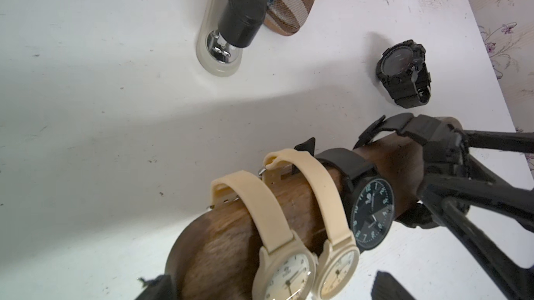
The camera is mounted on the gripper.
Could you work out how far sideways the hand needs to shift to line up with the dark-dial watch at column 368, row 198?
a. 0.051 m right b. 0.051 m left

a

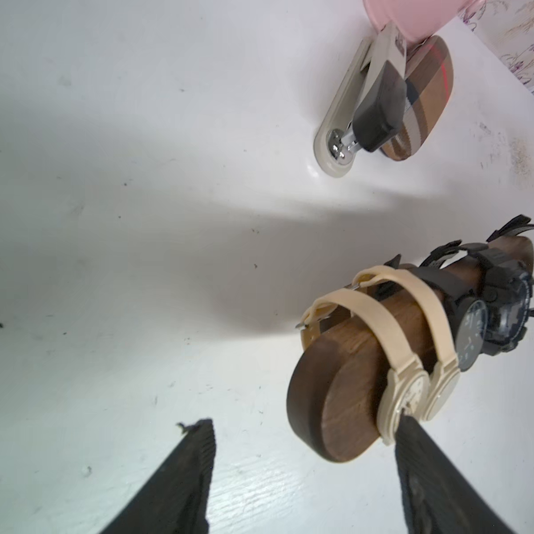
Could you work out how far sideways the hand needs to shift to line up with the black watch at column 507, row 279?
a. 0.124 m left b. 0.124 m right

b

